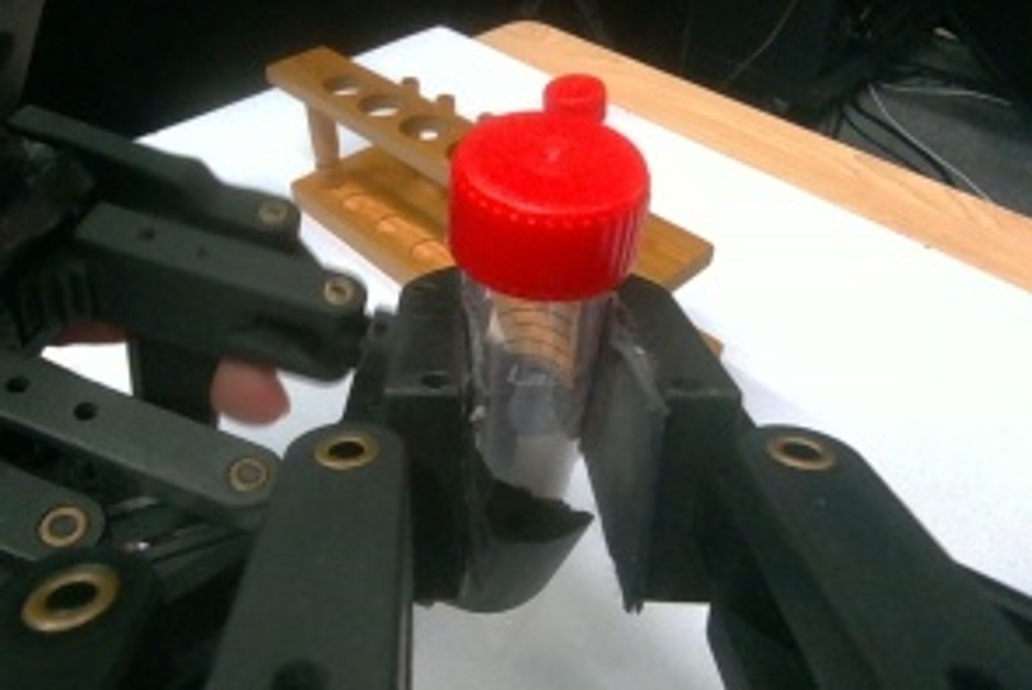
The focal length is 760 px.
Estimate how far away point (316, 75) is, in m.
0.374
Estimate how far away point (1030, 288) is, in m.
0.389
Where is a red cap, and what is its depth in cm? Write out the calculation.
Pixel: (550, 180)
Endpoints: (449, 189), (648, 189)
Size in the image = 648 - 449 = 199 px
Actual size ≈ 1.7 cm
Distance = focal length * actual size / size in the image = 760 * 1.7 / 199 = 6.5 cm
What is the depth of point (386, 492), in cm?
6.1
